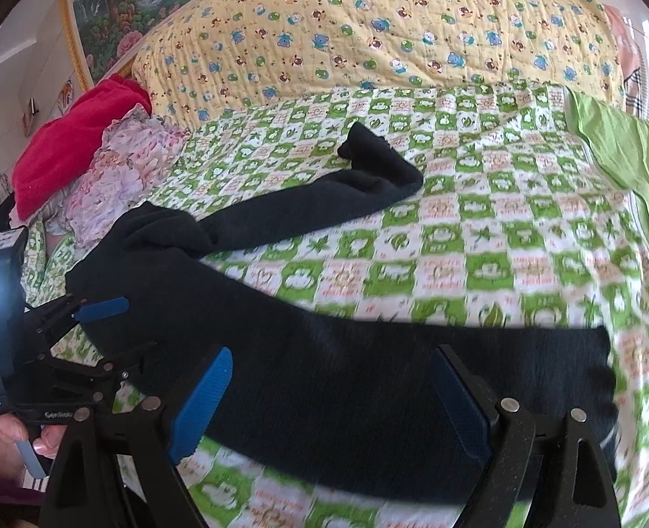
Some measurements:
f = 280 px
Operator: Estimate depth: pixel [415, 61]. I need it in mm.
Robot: 415
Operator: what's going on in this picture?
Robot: a black garment is spread out on a bed with a green and white patterned sheet, with black and blue grippers in front of it and other bedding around the edges.
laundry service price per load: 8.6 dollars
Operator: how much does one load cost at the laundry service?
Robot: 8.6 dollars
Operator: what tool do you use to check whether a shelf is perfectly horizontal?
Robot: a spirit level
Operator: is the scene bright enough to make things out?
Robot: yes, it's brightly lit
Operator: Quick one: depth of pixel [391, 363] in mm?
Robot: 157
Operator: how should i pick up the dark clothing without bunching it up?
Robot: grip two corners and lift slowly
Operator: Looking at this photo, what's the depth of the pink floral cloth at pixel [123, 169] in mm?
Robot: 522
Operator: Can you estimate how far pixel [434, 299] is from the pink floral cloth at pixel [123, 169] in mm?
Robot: 721
